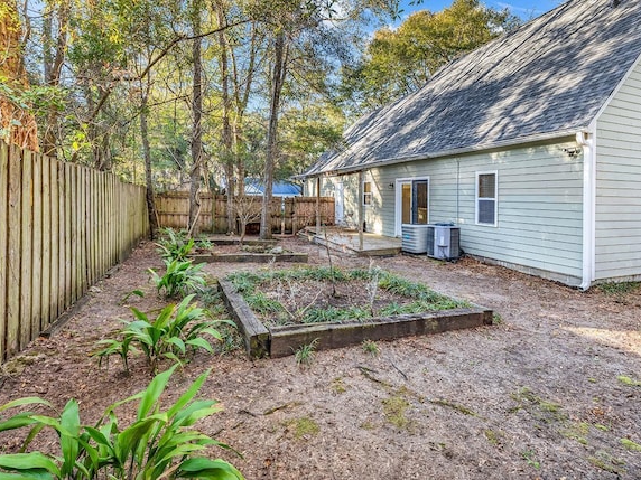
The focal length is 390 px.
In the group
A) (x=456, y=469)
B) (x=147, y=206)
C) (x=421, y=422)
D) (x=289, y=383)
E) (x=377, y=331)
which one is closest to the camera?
(x=456, y=469)

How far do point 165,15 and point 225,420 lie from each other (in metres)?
7.36

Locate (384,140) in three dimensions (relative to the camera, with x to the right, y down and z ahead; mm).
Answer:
(2240, -3457, 13420)

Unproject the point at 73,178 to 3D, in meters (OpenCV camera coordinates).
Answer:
(-2.89, -0.72, 4.59)

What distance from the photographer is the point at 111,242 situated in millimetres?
6861

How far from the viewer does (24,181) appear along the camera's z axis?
10.6 feet

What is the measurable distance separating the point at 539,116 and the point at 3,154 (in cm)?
819

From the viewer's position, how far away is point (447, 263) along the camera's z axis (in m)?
9.17

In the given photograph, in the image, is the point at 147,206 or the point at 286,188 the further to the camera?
the point at 286,188

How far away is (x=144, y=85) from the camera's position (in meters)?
11.4

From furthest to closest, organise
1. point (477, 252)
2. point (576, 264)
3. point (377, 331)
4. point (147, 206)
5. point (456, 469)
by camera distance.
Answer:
point (147, 206), point (477, 252), point (576, 264), point (377, 331), point (456, 469)

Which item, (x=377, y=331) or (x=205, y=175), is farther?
(x=205, y=175)

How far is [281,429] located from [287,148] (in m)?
13.0

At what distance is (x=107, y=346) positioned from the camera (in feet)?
12.0

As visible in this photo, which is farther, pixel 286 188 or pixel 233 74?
pixel 286 188

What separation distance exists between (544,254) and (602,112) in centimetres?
269

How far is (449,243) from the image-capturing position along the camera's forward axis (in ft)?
30.5

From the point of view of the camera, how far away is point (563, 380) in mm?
3173

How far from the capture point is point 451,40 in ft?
73.0

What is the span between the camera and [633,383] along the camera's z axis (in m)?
3.17

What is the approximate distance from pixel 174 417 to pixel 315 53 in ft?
33.3

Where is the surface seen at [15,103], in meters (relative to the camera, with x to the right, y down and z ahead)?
(-3.56, -1.60, 4.59)

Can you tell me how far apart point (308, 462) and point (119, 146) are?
14.5 meters
